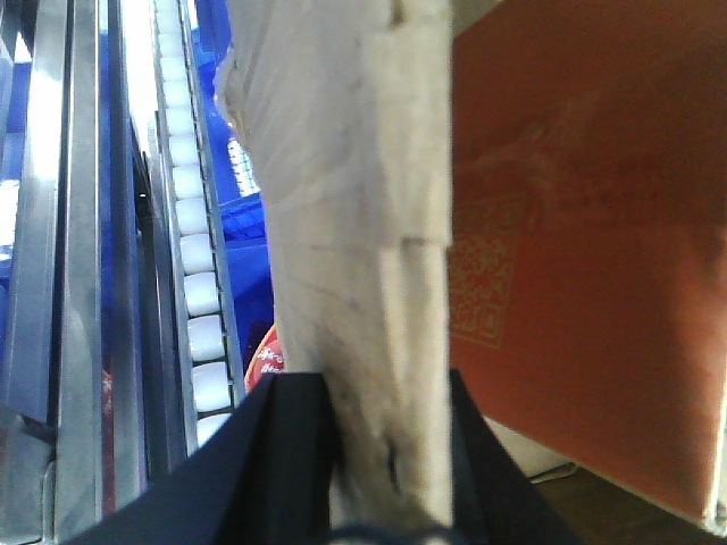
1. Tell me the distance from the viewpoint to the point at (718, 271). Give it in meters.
Somewhere near 0.147 m.
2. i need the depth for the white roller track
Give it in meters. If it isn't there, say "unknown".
I'd say 0.406 m.
